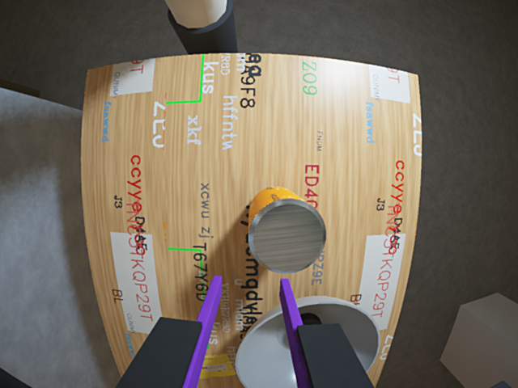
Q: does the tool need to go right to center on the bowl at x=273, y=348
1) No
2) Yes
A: 2
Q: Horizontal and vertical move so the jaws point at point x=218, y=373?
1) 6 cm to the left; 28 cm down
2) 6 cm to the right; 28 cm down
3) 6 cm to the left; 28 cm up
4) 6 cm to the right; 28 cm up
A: 1
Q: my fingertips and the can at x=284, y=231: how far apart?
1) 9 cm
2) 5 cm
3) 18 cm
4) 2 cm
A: 1
